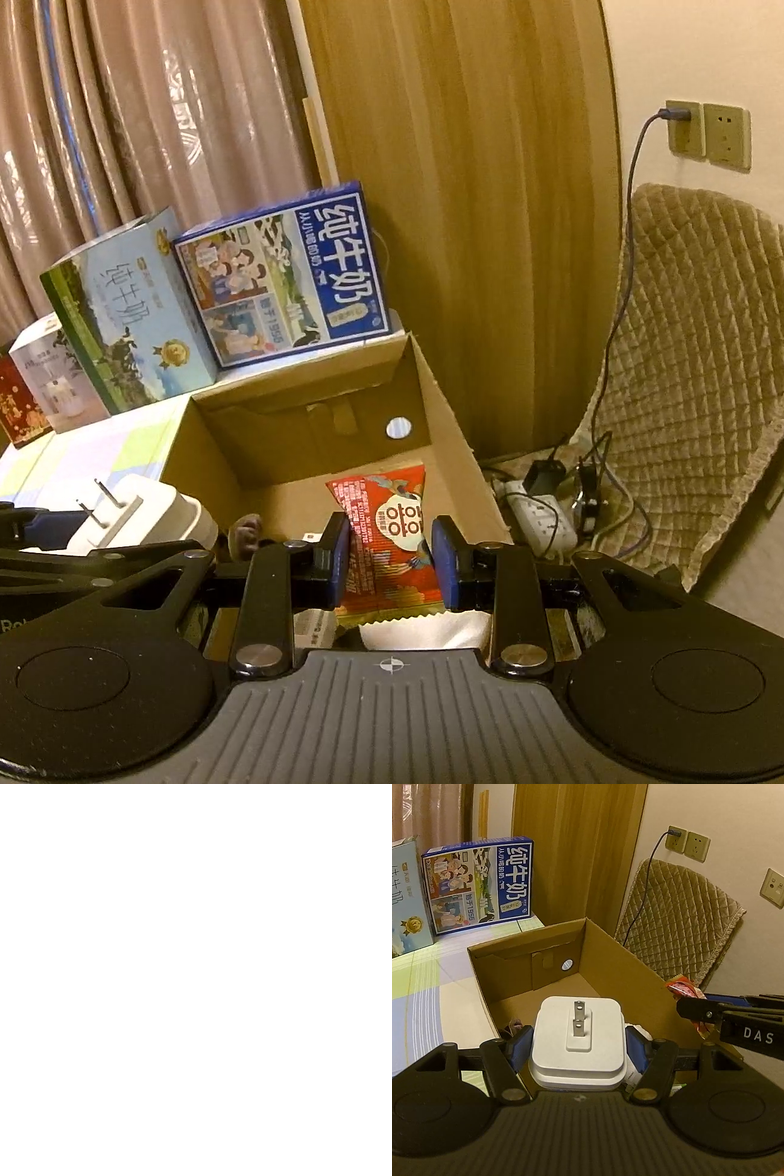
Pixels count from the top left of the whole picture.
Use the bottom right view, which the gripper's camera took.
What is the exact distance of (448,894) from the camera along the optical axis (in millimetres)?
445

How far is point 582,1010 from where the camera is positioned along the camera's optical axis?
0.138 metres

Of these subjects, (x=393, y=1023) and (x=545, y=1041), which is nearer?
(x=545, y=1041)

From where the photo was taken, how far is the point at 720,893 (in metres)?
0.543

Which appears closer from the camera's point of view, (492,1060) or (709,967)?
(492,1060)

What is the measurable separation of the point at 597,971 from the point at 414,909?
0.439 meters

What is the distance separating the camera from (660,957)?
0.779 metres

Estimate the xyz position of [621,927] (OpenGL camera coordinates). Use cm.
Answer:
(13.8, 21.4, -89.0)

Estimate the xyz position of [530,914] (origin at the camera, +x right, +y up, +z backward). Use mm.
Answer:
(-164, 186, -608)

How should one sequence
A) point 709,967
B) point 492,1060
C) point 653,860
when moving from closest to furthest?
point 492,1060, point 709,967, point 653,860

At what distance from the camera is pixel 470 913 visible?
20.09 inches

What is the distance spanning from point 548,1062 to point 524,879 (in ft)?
1.746

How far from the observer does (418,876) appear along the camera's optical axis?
1.127 feet

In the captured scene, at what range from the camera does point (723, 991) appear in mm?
691

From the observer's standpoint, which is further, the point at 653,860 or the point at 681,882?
the point at 653,860

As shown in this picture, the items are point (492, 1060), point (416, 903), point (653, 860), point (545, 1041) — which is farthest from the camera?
point (653, 860)

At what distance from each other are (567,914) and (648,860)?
36.6cm

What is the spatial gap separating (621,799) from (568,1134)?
2.896ft

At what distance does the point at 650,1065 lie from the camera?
0.262 ft

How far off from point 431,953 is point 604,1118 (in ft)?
1.830

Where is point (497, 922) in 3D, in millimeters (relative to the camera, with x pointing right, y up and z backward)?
(-248, 156, -573)

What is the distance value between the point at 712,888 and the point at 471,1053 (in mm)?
705

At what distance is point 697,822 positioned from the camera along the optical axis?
0.540 m
